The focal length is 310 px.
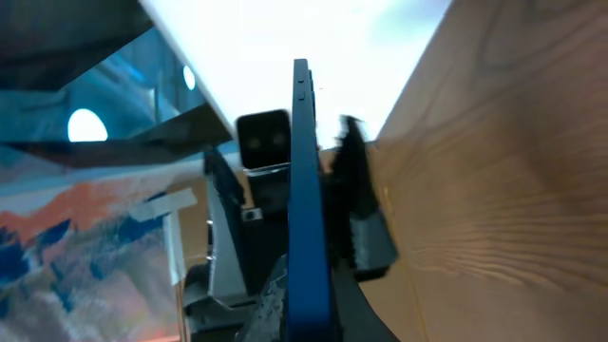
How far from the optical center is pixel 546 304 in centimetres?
32.4

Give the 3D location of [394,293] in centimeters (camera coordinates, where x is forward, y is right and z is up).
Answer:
(78.2, 23.8, -31.5)

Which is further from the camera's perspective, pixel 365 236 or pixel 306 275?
pixel 365 236

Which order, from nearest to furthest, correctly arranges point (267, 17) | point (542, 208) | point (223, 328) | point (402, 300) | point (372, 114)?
1. point (223, 328)
2. point (542, 208)
3. point (267, 17)
4. point (372, 114)
5. point (402, 300)

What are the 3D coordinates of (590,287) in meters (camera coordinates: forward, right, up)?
(0.268, 0.253, -0.103)

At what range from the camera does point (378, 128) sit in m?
0.775

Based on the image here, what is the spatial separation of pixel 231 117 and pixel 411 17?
0.348 metres

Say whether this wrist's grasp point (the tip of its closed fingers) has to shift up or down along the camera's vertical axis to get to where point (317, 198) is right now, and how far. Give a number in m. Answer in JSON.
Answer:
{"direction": "up", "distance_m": 0.027}

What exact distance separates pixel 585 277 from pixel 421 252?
40.1 centimetres

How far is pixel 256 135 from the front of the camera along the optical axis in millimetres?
220

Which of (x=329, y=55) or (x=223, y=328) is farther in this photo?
(x=329, y=55)

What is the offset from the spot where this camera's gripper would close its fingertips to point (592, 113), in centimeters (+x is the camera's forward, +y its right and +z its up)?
(14.1, 22.5, 7.8)

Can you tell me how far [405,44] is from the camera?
1.483ft

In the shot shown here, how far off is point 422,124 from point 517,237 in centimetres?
24.7

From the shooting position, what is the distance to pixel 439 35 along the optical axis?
1.396ft

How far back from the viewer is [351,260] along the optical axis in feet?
0.541

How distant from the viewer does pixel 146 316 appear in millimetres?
767

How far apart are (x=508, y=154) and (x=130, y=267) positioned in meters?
0.835

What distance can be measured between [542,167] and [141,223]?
83.3cm

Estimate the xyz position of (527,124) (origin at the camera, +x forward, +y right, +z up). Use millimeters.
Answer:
(302, 224, 44)

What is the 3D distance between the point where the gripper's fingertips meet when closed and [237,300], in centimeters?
8.8

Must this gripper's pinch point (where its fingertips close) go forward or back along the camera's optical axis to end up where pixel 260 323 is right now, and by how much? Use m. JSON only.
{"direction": "back", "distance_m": 0.034}

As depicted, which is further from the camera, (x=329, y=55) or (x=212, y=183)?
(x=329, y=55)

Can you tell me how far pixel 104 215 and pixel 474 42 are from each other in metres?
0.865

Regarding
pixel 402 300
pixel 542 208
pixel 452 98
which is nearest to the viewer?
pixel 542 208

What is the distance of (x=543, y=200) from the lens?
0.984 ft

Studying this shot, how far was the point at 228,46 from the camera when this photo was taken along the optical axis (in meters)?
0.400
